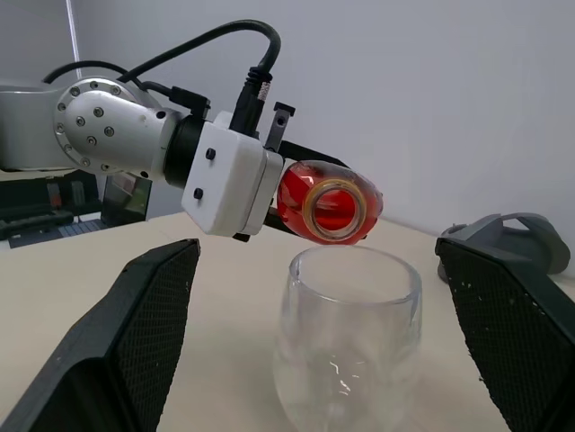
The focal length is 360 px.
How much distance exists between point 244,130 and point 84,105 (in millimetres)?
105

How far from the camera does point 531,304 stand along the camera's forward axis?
6.5 cm

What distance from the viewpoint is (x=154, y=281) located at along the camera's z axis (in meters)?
0.07

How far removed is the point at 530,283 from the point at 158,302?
0.07 meters

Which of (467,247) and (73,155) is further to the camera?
(73,155)

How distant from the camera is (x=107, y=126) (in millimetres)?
214

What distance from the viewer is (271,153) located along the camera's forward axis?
0.19 metres

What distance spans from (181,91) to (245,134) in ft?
0.25

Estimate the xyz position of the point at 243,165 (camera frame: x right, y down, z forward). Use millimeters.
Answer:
(-19, -24, 167)

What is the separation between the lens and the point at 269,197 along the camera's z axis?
0.19 m

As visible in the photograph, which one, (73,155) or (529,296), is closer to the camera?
(529,296)

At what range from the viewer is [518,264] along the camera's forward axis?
0.242 feet

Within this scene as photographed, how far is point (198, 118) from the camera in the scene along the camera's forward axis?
231 mm

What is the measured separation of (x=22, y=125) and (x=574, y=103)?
662 mm

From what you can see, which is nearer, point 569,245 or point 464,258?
point 464,258

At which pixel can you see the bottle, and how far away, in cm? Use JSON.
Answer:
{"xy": [325, 202], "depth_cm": 18.7}

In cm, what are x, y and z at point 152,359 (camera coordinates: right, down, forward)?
(-2.5, 2.7, 6.7)

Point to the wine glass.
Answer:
[346, 337]

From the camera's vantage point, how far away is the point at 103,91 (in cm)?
21.4
